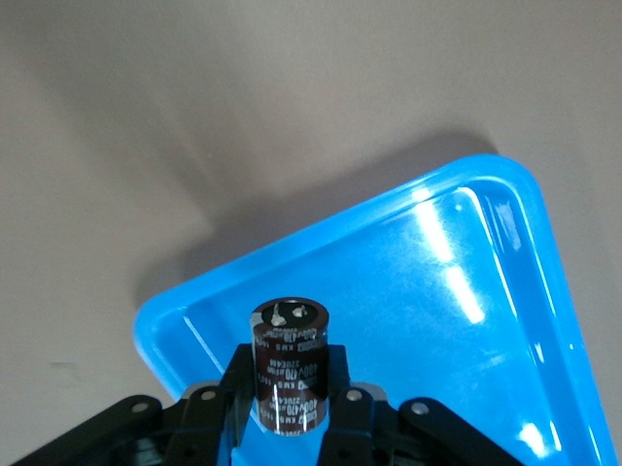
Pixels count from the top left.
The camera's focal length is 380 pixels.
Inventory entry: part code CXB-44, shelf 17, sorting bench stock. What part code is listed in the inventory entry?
CXB-44
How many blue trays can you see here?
Just one.
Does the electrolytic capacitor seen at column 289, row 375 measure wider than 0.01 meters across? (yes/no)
yes
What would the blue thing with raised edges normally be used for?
It is a tray, normally used for holding or carrying small items.
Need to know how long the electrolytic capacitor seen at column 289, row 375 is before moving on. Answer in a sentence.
Taking its longest dimension, the electrolytic capacitor seen at column 289, row 375 measures about 0.052 meters.
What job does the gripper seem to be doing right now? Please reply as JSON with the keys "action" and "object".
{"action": "holding it over a blue tray, perhaps to pick it up or put it down", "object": "dark cylindrical component with white printing"}
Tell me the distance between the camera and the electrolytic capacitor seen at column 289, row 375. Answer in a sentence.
From the lens, the electrolytic capacitor seen at column 289, row 375 is about 0.135 meters away.
